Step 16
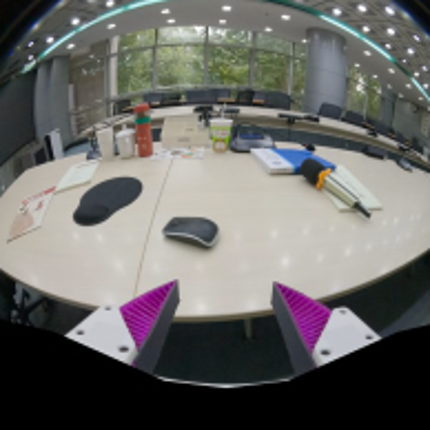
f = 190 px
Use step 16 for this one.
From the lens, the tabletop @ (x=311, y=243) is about 36 cm away.
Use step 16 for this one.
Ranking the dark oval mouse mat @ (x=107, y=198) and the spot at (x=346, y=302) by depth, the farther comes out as the spot at (x=346, y=302).
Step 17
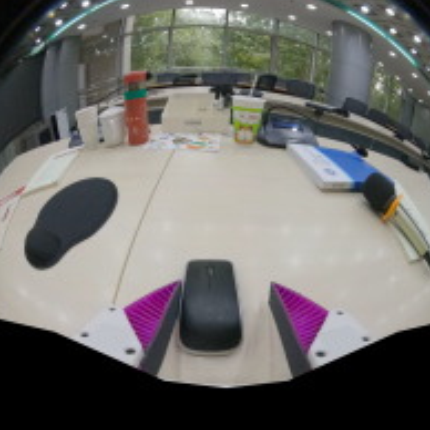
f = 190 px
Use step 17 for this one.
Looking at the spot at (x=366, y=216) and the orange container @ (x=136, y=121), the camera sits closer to the spot at (x=366, y=216).
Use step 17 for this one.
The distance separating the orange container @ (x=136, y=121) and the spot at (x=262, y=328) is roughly 55 cm.
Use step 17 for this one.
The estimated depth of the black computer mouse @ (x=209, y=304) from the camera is 16 cm.
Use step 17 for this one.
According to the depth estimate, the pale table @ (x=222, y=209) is 31 cm from the camera.
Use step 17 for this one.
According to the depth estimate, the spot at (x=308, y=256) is 24 cm from the camera.
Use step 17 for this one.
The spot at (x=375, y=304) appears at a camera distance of 17 cm.
